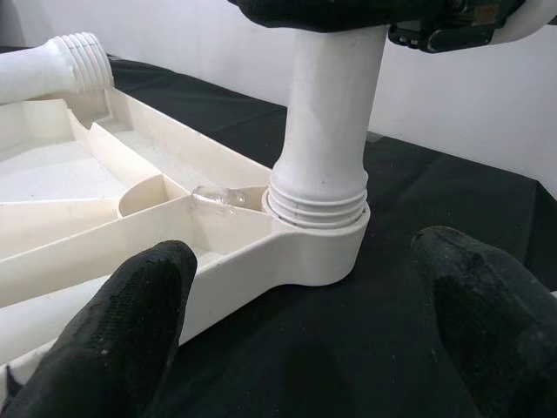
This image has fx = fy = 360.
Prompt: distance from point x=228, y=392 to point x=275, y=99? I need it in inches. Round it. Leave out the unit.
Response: 17

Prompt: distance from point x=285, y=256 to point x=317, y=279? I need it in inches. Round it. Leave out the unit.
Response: 1

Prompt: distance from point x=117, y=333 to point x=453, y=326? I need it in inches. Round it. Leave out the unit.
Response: 3

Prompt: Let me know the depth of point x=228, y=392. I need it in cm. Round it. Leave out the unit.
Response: 15

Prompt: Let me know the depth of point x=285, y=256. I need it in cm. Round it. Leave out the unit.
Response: 19

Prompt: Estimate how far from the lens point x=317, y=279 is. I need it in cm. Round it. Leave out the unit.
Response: 20

